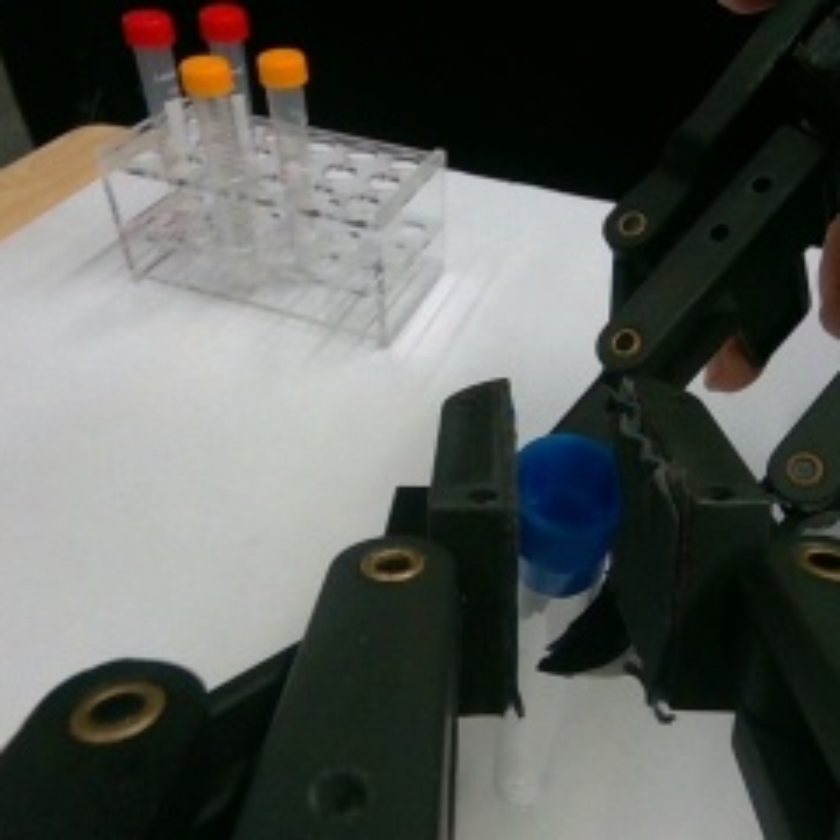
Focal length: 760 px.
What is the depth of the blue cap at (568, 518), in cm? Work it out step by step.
Physical size ≈ 2.2 cm
Edge pixels: (568, 435), (568, 593)
Apparent size = 593 - 435 = 158 px
Depth = focal length * physical size / apparent size = 760 * 2.2 / 158 = 10.6 cm
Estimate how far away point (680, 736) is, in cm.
25.3
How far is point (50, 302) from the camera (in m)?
0.398
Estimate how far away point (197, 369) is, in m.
0.368
